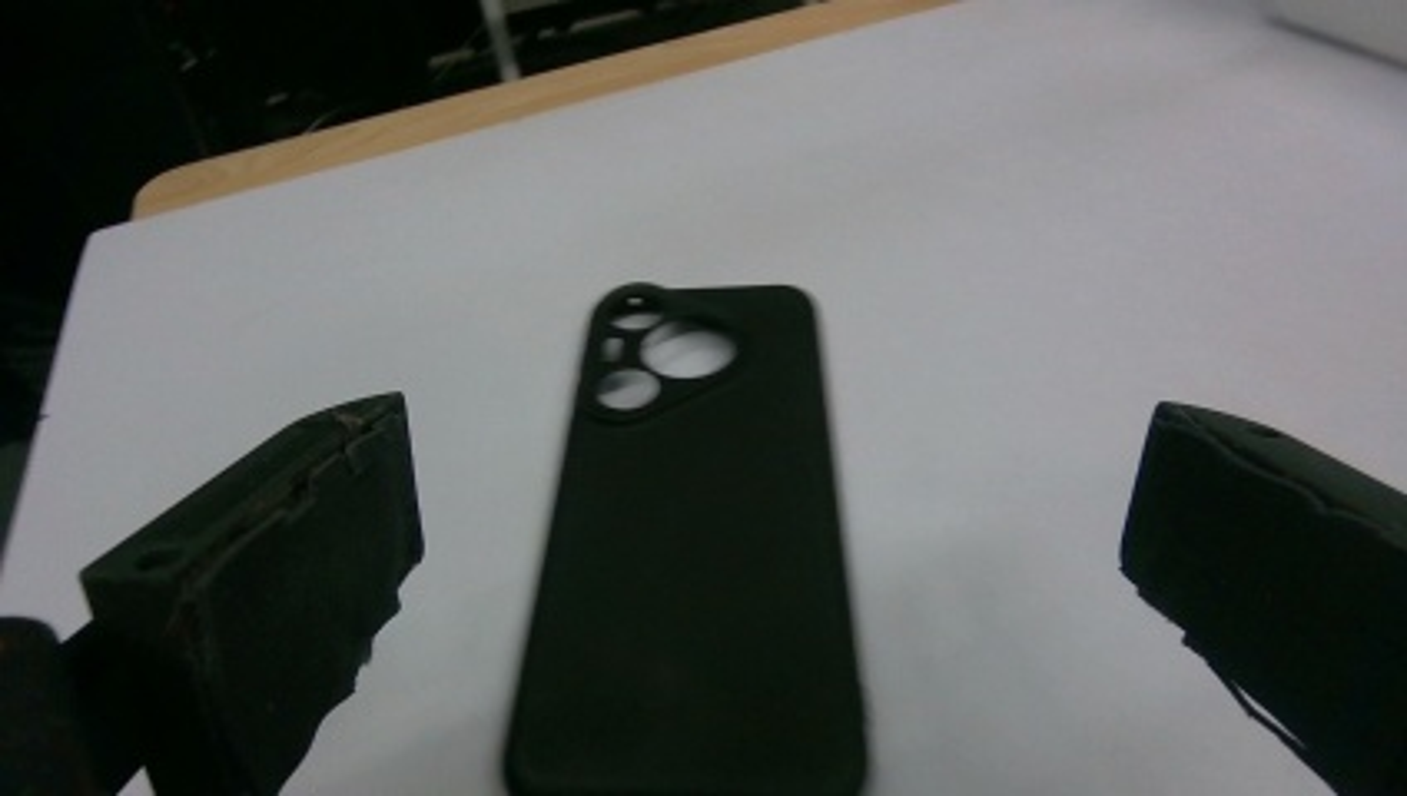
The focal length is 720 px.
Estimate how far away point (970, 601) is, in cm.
17.6
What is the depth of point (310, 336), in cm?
26.4
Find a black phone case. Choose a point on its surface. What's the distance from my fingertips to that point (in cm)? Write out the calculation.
Where the fingertips would meet: at (765, 446), depth ~ 11.4 cm
Black phone case: at (695, 532), depth ~ 18.4 cm
Ahead = object depth - fingertip depth = 18.4 - 11.4 = 7.0 cm
Right of the fingertips ~ -1.2 cm
Down from the fingertips ~ 2.7 cm
Straight-line distance = sqrt(ahead**2 + right**2 + down**2) = sqrt(7.0**2 + (-1.2)**2 + 2.7**2) = 7.6 cm
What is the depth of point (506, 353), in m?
0.25
